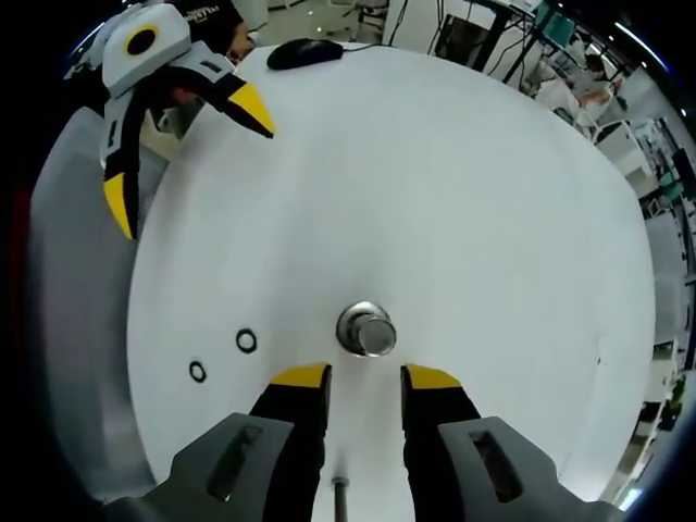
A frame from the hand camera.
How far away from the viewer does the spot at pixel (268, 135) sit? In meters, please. 0.138 meters.
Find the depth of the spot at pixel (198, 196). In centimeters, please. 17.5 centimeters.
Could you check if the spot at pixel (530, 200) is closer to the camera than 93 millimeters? Nope.
